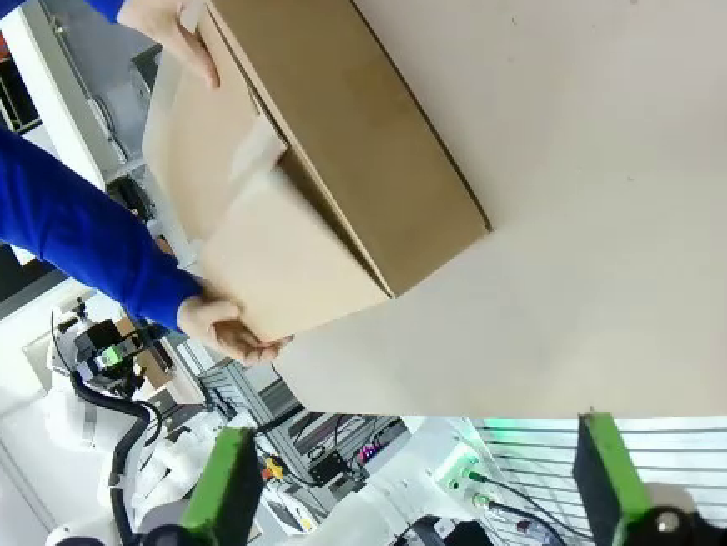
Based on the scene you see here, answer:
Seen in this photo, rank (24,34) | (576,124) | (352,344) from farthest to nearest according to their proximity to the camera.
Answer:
1. (24,34)
2. (352,344)
3. (576,124)

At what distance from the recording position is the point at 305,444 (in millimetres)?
2441

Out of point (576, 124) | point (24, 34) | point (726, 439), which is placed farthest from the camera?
point (24, 34)

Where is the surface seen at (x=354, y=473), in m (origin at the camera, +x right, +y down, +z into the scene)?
(-0.046, 0.891, 2.582)

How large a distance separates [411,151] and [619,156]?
0.503 ft

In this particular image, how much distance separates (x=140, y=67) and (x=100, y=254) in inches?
78.78

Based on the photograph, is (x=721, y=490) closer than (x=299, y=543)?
Yes

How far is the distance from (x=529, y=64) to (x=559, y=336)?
0.214 m

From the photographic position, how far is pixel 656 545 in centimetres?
8.8

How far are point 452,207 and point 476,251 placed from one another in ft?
0.202

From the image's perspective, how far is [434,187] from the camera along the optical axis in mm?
424

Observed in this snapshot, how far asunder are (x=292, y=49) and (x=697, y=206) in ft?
0.918

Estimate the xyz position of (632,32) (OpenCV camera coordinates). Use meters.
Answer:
(0.137, -0.124, 0.270)

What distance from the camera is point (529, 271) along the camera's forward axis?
435 mm

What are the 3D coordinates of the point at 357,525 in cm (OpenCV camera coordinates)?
(-1.2, 38.2, 86.0)

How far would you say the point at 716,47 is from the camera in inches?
9.38

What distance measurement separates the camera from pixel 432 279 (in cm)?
54.7

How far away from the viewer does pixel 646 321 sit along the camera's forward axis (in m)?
0.368

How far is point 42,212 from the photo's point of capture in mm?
557

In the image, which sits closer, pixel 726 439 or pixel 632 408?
pixel 632 408

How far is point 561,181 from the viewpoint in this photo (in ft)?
1.198

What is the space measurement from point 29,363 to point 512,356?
19.882 feet
